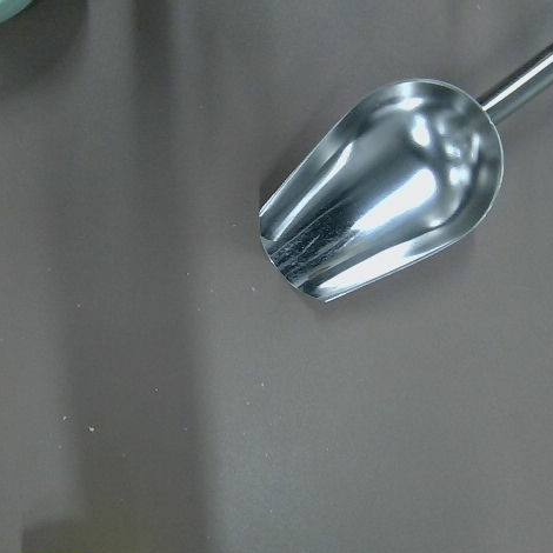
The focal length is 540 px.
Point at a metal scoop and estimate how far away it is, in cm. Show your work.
Location: (401, 179)
Edge pixels: (404, 81), (501, 178)
Size in the image = sqrt((501 - 404)**2 + (178 - 81)**2) = 137 px
Physical size ~ 7.7 cm
Depth = focal length * physical size / size in the image = 540 * 7.7 / 137 = 30.4 cm
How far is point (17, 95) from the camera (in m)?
0.35
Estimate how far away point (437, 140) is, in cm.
31.7
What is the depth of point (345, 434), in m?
0.36
